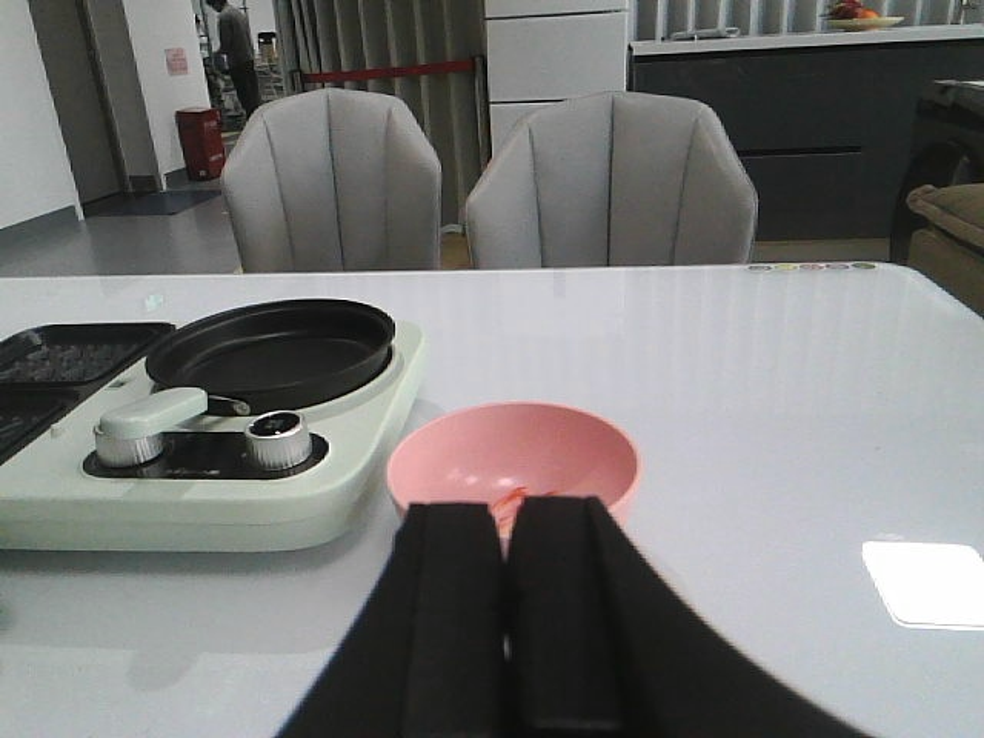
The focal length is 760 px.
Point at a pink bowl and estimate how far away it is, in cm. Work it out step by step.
Pixel: (497, 454)
Opposite edges: (390, 486), (635, 451)
Size in the image = √((635 - 390)² + (486 - 451)²) = 247 px
True size ≈ 13.2 cm
Depth = focal length × true size / size in the image = 760 × 13.2 / 247 = 40.6 cm
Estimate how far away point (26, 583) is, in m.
0.41
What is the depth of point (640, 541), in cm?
42.1
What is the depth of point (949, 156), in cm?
185.1
